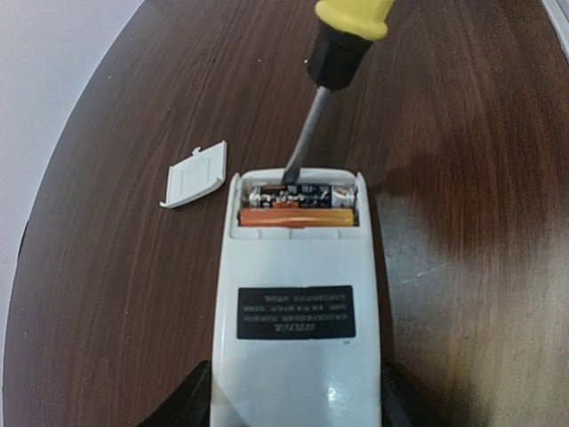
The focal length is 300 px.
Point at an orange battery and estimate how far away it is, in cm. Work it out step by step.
Pixel: (295, 217)
Opposite edges: (240, 217), (354, 217)
Apparent size = 354 - 240 = 114 px
Real size: about 4.2 cm
Depth = focal length * real size / apparent size = 300 * 4.2 / 114 = 11.1 cm
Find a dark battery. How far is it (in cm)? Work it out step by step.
Pixel: (311, 196)
Opposite edges: (245, 196), (355, 196)
Apparent size = 355 - 245 = 110 px
Real size: about 4.3 cm
Depth = focal length * real size / apparent size = 300 * 4.3 / 110 = 11.7 cm
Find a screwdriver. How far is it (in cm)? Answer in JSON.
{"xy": [352, 24], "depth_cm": 5.9}
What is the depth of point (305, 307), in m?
0.09
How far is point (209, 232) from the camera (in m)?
0.16
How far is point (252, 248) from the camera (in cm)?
10.2
